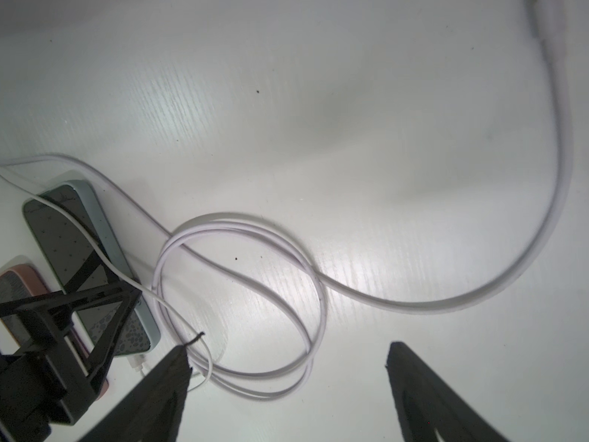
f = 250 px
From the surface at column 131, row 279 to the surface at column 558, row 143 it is 29.6 cm.
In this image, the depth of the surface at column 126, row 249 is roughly 20.8 cm.
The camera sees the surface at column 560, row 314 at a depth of 14.9 cm.
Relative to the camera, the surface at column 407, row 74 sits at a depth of 13.4 cm.
